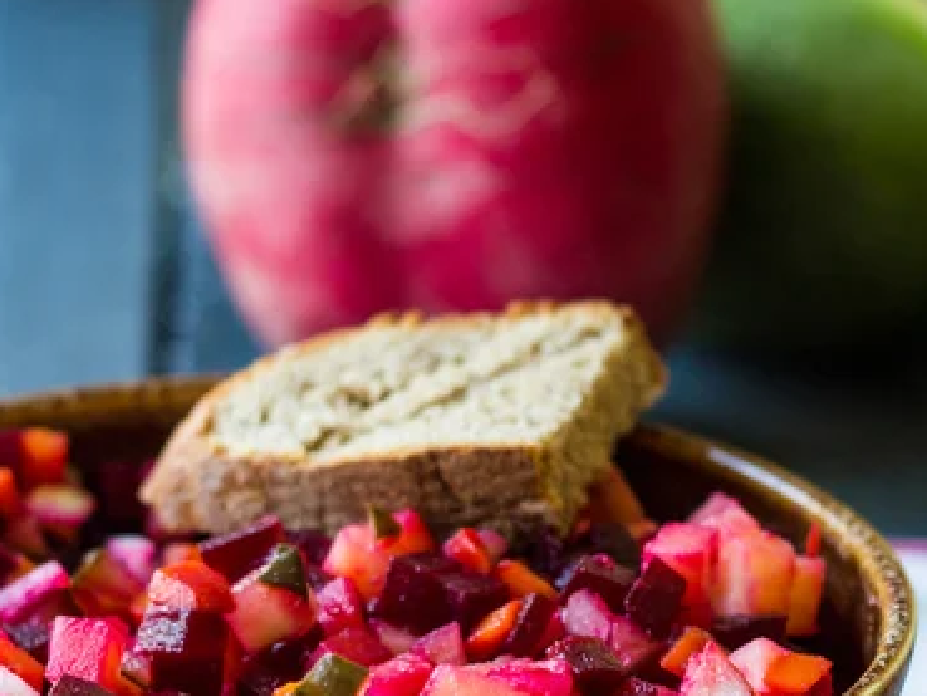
Estimate the camera's range to the surface at (360, 187).
[A] 1005 mm
[B] 718 mm
[C] 1408 mm
[D] 1971 mm
B
From this vantage point, how far off is the slice of bread?
[A] 122 mm
[B] 204 mm
[C] 340 mm
[D] 567 mm
D
Estimate the distance from the camera to the surface at (267, 664).
[A] 501 mm
[B] 311 mm
A
Next, the distance between the surface at (267, 664) and the slice of bread at (418, 423).
[A] 128 mm
[B] 77 mm
B
Along the viewing direction, how far away is the surface at (405, 169)?
[A] 715 mm
[B] 1388 mm
A
Can you measure the surface at (345, 81) to the surface at (405, 169)?
[A] 21 mm
[B] 5 mm
[C] 10 mm
A
